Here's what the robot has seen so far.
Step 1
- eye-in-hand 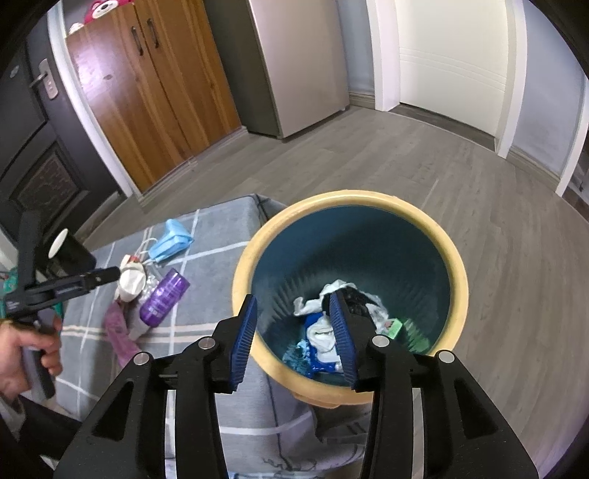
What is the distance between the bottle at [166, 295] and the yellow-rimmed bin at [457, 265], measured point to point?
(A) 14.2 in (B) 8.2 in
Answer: (A)
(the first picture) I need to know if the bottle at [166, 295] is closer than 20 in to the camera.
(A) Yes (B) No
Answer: (A)
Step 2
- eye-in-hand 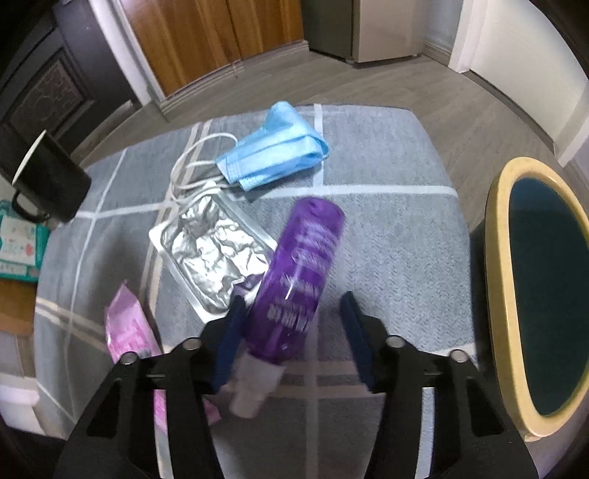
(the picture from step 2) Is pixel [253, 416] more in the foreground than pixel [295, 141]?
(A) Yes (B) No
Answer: (A)
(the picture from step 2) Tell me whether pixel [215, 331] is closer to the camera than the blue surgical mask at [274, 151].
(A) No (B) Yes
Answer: (B)
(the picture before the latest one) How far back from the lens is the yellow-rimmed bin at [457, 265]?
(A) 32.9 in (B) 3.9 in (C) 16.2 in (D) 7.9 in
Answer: (D)
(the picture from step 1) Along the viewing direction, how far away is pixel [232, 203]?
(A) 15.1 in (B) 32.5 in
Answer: (A)
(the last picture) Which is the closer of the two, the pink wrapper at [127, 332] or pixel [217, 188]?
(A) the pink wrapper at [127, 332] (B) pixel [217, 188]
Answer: (A)
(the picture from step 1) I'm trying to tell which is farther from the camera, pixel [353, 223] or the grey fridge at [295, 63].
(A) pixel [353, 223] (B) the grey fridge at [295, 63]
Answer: (B)
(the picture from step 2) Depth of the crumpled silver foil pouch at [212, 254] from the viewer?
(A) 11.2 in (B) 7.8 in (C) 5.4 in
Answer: (C)
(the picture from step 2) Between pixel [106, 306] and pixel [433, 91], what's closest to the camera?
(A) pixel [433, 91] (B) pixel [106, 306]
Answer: (B)
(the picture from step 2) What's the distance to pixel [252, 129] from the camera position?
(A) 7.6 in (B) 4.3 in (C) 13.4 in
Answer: (A)
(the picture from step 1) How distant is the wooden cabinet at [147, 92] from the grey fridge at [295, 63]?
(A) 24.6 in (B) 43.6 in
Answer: (A)
